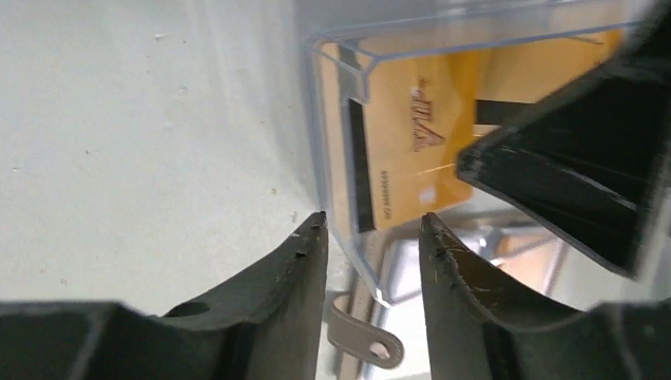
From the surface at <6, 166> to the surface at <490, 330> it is 0.171 meters.
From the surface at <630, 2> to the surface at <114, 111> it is 0.263 meters.
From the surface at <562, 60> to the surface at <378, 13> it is 0.113 meters.
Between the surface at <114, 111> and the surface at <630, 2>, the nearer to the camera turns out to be the surface at <114, 111>.
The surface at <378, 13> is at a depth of 0.187 meters.
